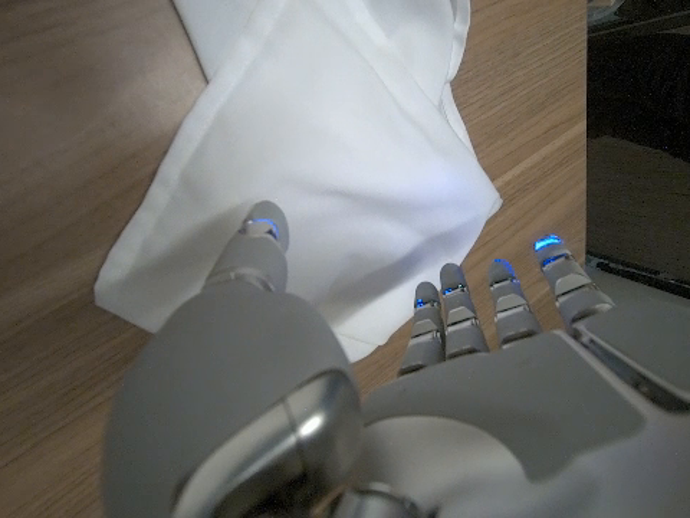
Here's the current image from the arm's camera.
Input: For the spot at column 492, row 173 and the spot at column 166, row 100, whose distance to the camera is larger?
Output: the spot at column 492, row 173
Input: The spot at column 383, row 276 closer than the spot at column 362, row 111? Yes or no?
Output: no
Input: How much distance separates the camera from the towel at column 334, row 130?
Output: 7.8 in
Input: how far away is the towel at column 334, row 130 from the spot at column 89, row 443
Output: 9.8 in
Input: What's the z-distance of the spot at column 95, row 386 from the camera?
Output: 8.7 in
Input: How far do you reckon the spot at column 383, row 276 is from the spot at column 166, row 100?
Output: 6.5 in
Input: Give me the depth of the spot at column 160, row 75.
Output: 7.5 in
